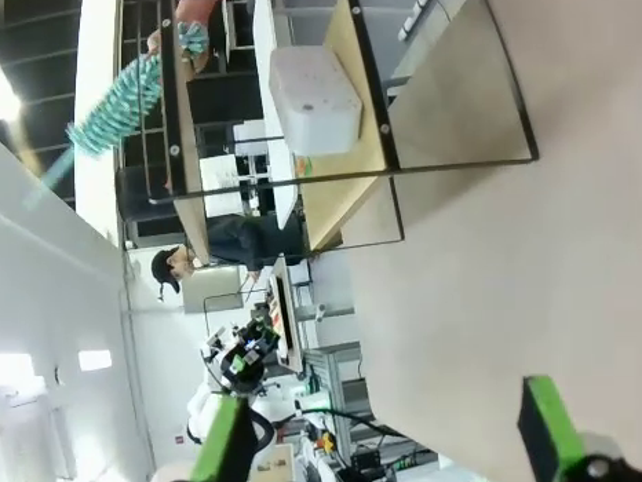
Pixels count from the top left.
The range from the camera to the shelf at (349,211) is 0.55 metres.
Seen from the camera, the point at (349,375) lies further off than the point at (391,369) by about 1.72 metres.
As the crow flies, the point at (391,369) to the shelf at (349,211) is 0.54 metres.
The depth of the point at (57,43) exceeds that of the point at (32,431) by 2.15 metres.
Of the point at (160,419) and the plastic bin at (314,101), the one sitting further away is the point at (160,419).
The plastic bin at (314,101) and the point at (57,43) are 5.66 metres apart.
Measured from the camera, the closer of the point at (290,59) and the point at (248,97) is the point at (290,59).
